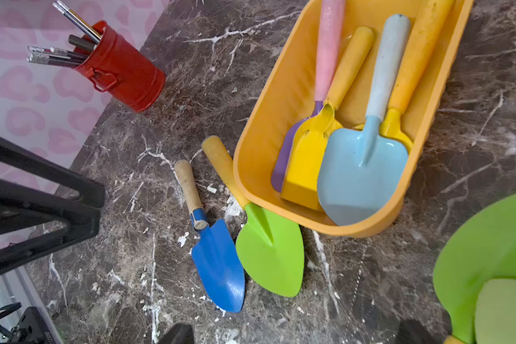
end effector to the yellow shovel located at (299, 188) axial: 0.188 m.
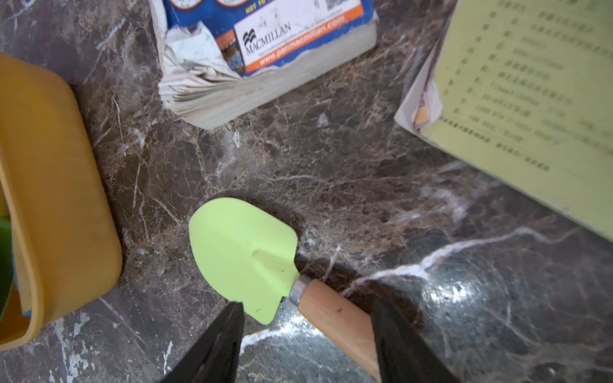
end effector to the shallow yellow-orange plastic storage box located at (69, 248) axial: 0.072 m.
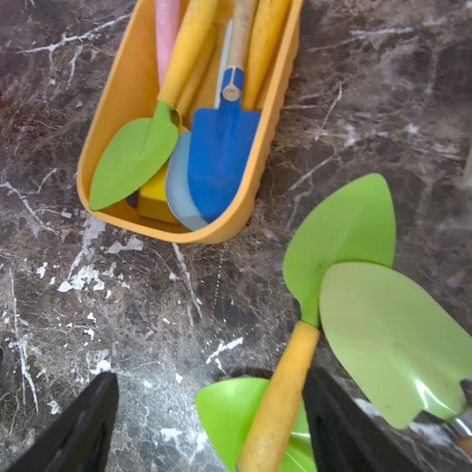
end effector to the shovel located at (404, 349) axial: 0.063 m.
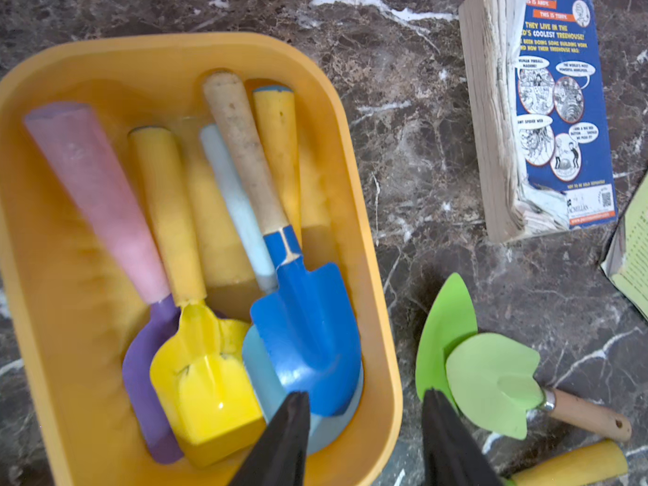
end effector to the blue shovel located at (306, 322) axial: 0.088 m.
